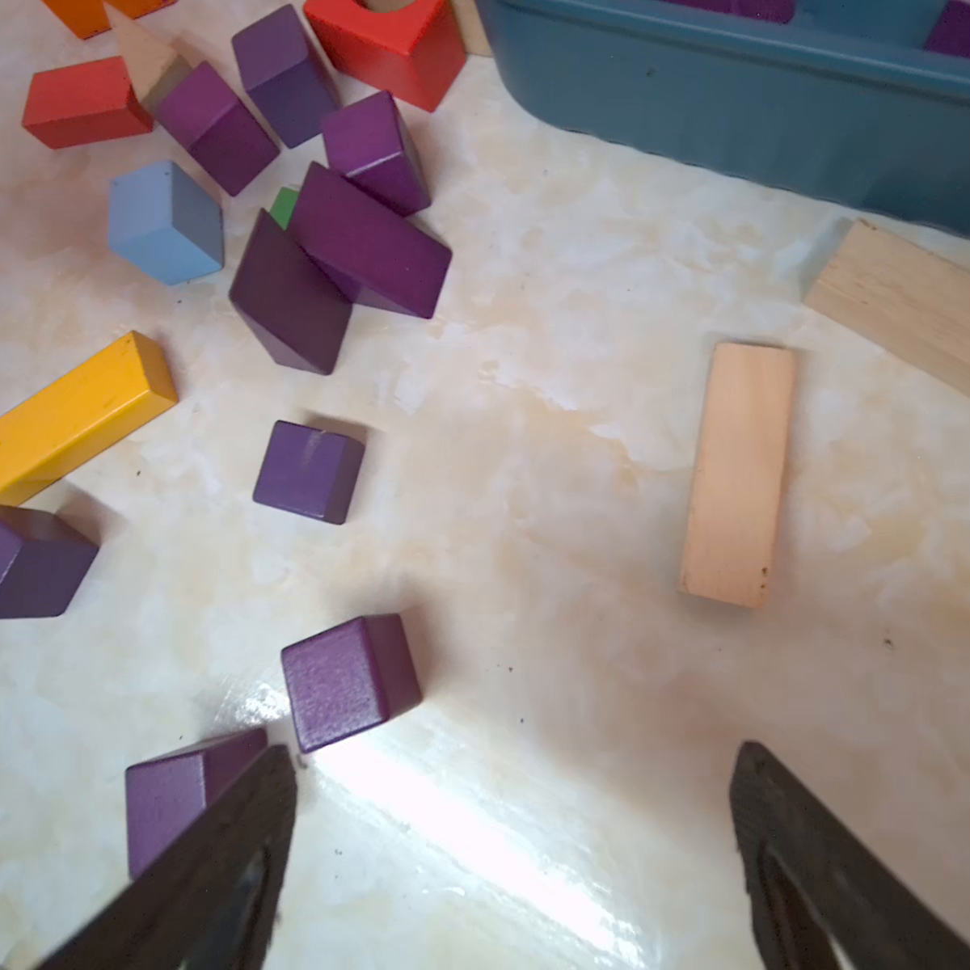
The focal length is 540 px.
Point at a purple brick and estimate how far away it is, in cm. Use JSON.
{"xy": [285, 78], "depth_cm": 21.8}
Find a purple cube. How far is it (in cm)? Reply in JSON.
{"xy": [15, 560], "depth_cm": 19.4}
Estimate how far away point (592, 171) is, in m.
0.212
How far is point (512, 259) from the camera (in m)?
0.211
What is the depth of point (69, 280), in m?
0.254
